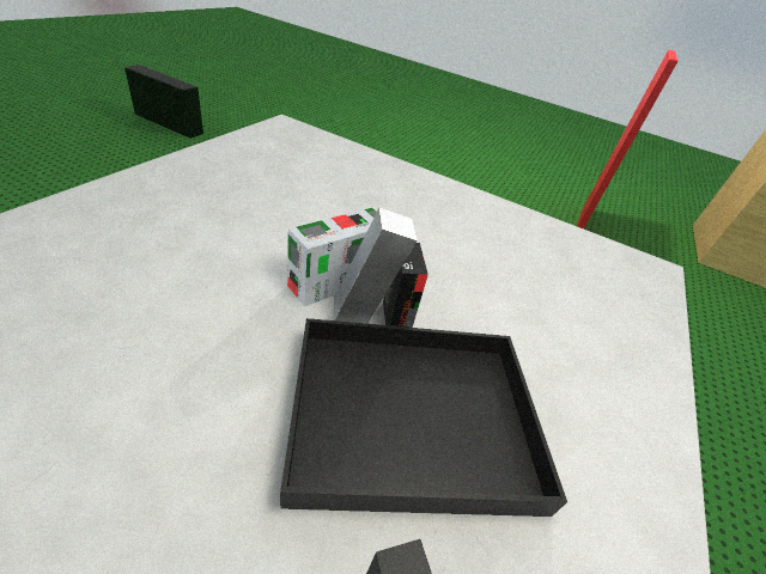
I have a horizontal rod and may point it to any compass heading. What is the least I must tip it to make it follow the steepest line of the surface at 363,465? 0 deg
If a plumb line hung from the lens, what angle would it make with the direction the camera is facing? 50 deg
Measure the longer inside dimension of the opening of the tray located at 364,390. 27 cm
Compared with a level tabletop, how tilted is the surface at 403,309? 90 deg
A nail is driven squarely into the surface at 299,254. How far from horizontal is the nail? 0 deg
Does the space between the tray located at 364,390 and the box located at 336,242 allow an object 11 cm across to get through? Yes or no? no
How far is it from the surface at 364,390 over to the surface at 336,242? 20 cm
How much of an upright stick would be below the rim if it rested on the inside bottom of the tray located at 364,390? 3 cm
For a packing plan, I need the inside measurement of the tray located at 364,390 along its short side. 21 cm
